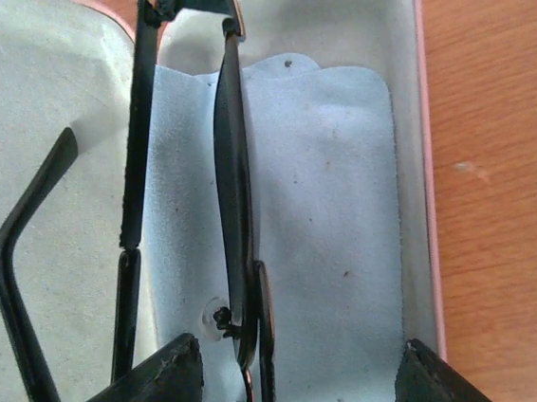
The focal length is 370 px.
Between the lid seen at <50, 94> and the open case seen at <424, 143>, the closer to the fingers is the open case.
Along the tool axis, the pale blue cloth seen at <325, 190> sits beyond the tool tip by 2.7 cm.
Looking through the wrist camera, the vertical separation between the gripper's forward line and the pale blue cloth seen at <325, 190> is 3.4 cm up.
